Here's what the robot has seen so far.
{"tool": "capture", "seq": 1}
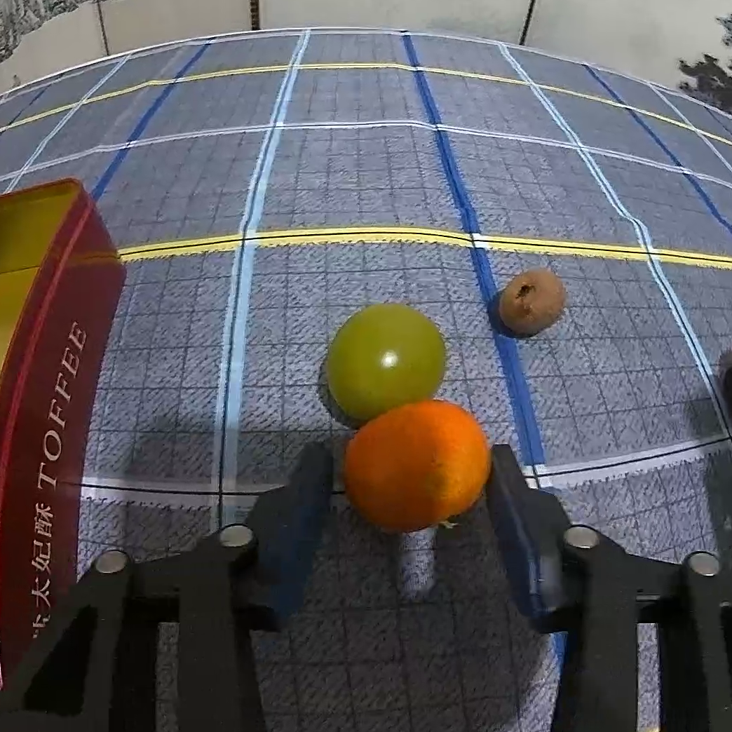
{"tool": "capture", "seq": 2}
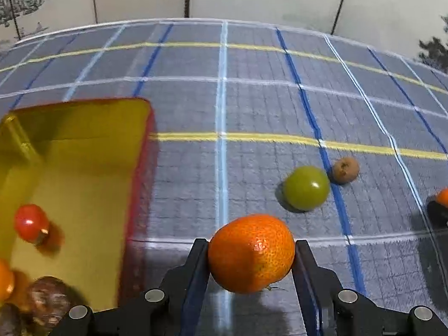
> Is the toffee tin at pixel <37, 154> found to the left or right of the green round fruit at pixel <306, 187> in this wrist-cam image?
Left.
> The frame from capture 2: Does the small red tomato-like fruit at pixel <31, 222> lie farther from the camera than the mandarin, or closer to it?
Farther.
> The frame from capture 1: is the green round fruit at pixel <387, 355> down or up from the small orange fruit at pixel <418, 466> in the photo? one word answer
Up.
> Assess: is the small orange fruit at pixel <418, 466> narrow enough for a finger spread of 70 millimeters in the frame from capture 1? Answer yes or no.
Yes.
